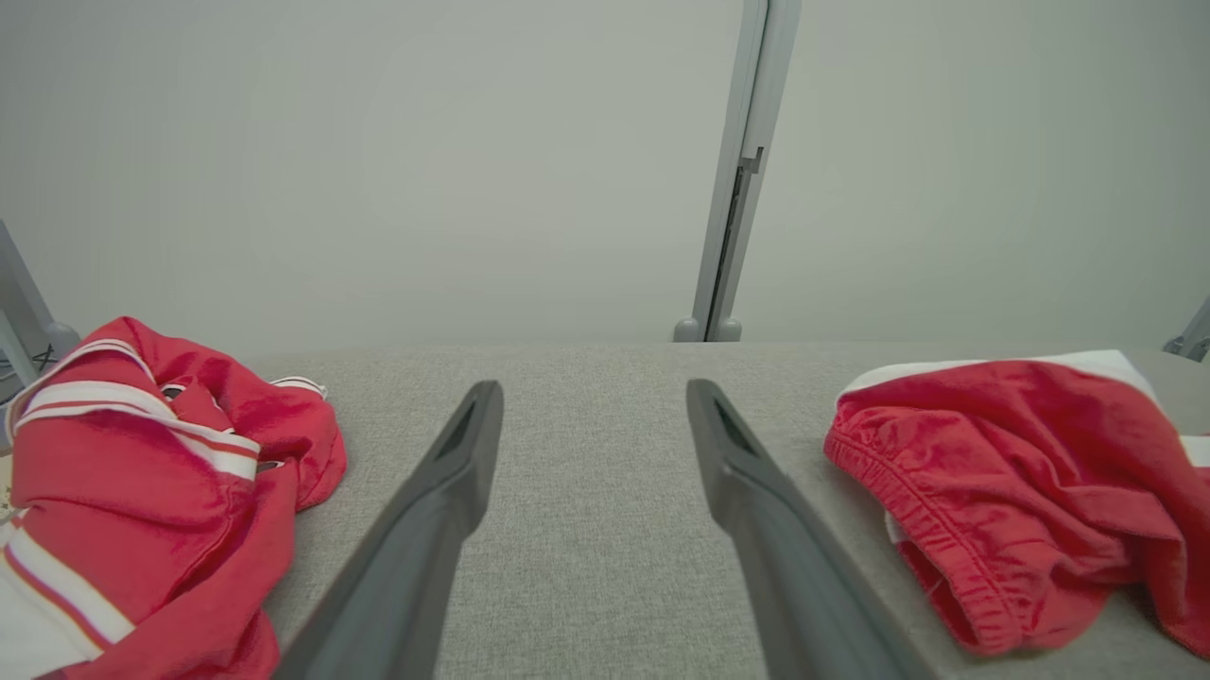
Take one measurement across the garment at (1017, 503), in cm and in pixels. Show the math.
Actual size ≈ 12.1 cm
Opposite edges: (1017, 360), (1017, 647)
Size in the image = 647 - 360 = 287 px
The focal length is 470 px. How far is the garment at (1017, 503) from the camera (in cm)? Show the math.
Distance = focal length · actual size / size in the image = 470 · 12.1 / 287 = 19.8 cm
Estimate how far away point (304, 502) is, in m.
0.233
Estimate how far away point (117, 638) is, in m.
0.151
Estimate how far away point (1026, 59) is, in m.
0.614
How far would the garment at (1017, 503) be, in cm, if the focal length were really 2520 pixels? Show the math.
Distance = focal length · actual size / size in the image = 2520 · 12.1 / 287 = 106.2 cm
